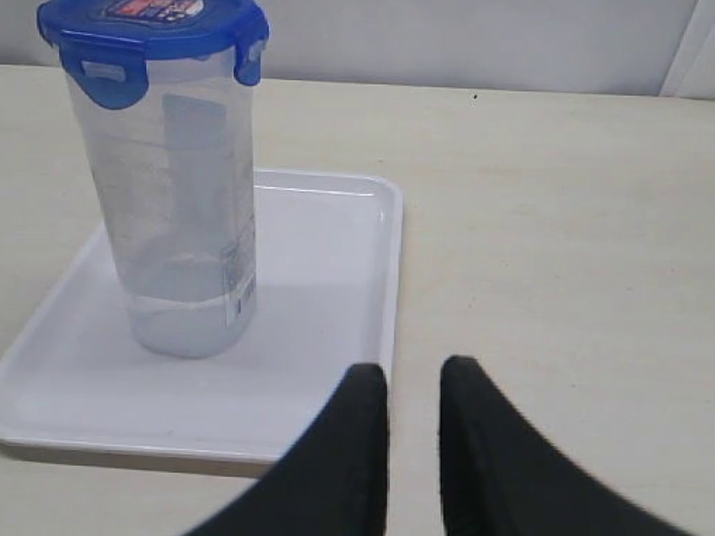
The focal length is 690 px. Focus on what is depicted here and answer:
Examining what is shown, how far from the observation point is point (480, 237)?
499mm

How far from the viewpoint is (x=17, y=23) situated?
715 mm

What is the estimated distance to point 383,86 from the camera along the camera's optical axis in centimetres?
72.3

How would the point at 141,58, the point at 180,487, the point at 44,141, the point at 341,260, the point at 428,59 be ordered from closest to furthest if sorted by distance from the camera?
the point at 141,58 < the point at 180,487 < the point at 341,260 < the point at 44,141 < the point at 428,59

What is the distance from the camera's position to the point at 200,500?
1.076 feet

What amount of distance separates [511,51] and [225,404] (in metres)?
0.507

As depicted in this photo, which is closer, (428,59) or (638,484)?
(638,484)

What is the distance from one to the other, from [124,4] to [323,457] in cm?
26.7

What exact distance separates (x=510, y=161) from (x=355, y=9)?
235 mm

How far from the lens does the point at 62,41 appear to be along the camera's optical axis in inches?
10.57

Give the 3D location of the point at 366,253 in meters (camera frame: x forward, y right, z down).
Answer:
(0.479, 0.006, -0.010)

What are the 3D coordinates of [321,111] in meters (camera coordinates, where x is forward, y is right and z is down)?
(0.664, -0.034, -0.150)

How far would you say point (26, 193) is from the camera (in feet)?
1.720

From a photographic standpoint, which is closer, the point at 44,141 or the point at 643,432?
the point at 643,432

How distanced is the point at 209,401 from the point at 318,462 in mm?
301

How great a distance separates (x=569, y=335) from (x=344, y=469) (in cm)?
36.4

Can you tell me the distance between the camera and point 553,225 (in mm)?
516

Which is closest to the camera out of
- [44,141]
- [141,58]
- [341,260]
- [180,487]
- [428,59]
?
[141,58]

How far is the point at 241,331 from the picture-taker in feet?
1.342

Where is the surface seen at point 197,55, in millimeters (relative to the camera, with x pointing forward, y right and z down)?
(276, -63, -84)

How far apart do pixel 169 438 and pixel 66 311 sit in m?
0.120

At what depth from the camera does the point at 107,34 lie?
0.267m
